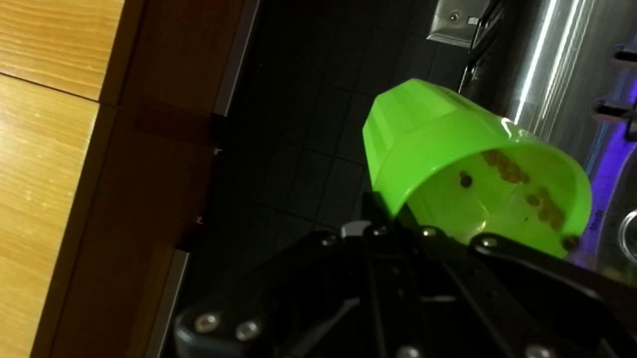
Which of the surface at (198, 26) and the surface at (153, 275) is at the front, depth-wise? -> surface at (198, 26)
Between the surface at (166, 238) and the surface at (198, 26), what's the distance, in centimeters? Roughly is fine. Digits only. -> 26
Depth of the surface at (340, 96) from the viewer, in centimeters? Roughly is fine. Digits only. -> 52
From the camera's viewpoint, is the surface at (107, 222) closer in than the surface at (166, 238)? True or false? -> True
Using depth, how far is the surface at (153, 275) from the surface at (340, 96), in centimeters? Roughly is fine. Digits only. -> 34
